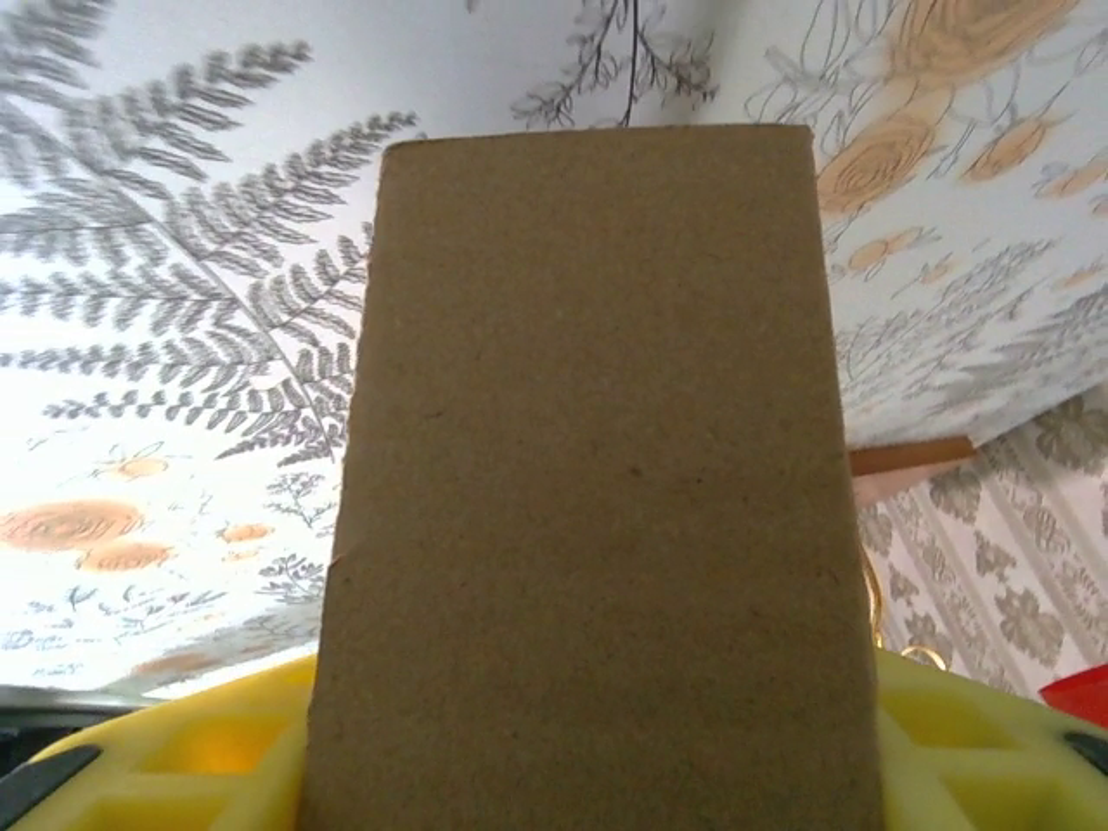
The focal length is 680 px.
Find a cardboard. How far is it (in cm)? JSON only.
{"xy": [594, 615], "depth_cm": 6.1}
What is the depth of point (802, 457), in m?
0.06
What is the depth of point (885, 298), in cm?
21.8
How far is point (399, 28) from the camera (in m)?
0.09
